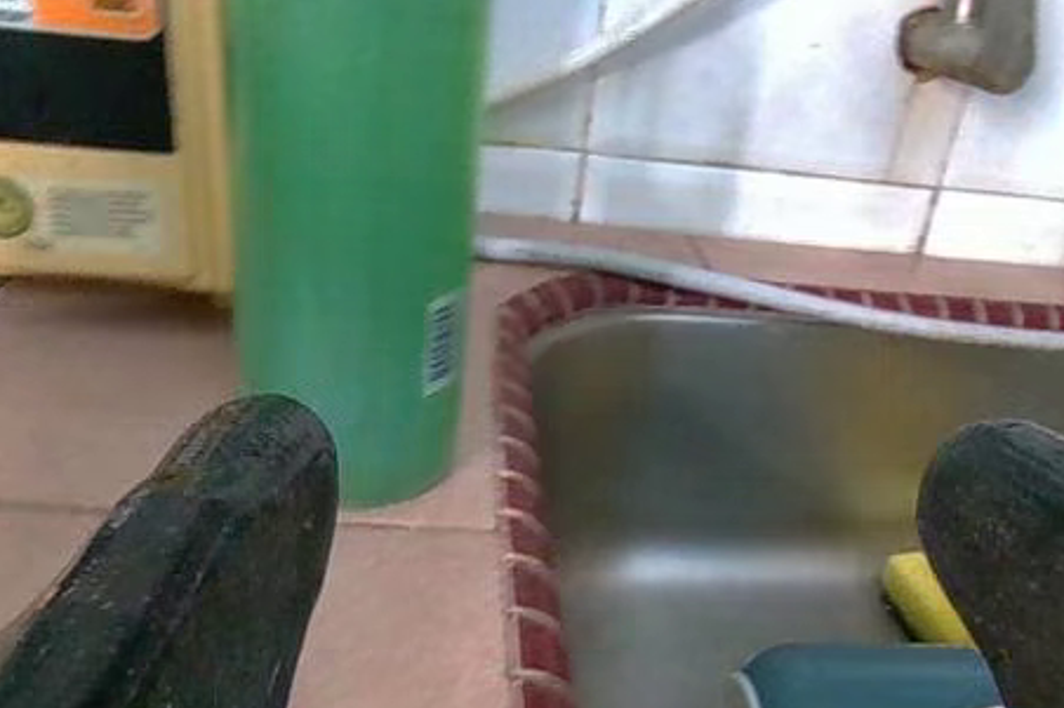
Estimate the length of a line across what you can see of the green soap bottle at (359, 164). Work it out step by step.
True size: about 5.6 cm
Edges: (231, 164), (476, 164)
Size in the image = 476 - 231 = 245 px
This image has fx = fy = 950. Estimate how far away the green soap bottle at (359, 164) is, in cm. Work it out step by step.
Depth = focal length * true size / size in the image = 950 * 5.6 / 245 = 21.7 cm
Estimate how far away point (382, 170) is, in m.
0.209
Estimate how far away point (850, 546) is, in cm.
48.9
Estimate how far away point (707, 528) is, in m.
0.468
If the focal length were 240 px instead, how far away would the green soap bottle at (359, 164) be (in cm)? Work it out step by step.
Depth = focal length * true size / size in the image = 240 * 5.6 / 245 = 5.5 cm
